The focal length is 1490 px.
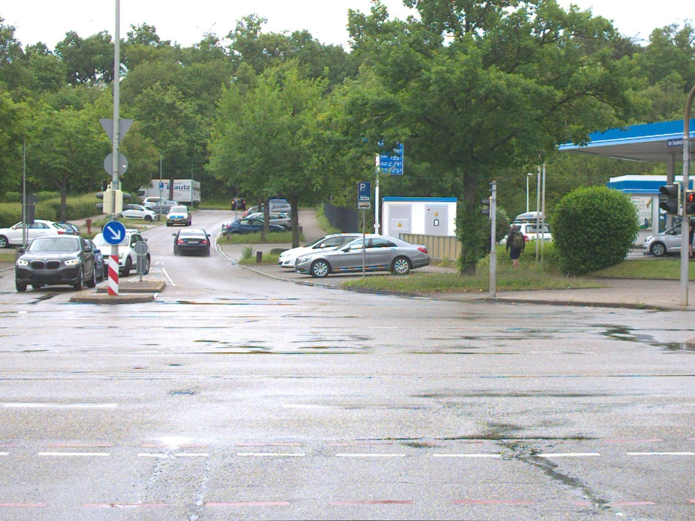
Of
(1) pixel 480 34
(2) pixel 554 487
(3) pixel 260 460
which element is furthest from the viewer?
(1) pixel 480 34

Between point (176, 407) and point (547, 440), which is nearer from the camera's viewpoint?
point (547, 440)

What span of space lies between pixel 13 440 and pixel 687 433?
5416mm

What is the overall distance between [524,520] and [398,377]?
866 centimetres

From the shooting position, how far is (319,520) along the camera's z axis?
814 centimetres

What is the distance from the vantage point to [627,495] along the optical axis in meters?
9.19

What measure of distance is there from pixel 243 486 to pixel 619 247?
4001 cm

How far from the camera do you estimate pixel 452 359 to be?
764 inches

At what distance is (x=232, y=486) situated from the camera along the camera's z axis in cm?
935

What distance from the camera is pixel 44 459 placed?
10423 mm

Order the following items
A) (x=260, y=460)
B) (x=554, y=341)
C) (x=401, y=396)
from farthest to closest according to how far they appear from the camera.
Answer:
(x=554, y=341) > (x=401, y=396) > (x=260, y=460)

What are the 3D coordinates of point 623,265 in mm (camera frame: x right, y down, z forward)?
(9030, 165, 48529)

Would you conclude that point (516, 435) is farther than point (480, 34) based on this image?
No

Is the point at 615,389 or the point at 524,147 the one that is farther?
the point at 524,147

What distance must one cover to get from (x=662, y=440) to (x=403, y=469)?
2.76 meters

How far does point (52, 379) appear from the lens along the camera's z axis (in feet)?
53.9

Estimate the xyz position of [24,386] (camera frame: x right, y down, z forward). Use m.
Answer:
(-3.31, 1.28, 15.29)

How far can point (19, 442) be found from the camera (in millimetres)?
11226

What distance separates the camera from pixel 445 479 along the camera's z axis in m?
9.73

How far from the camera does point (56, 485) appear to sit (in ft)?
30.7

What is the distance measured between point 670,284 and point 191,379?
28833 millimetres

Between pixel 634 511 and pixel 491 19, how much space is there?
3750 centimetres

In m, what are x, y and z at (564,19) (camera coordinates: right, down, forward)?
(6.28, -6.95, 43.08)
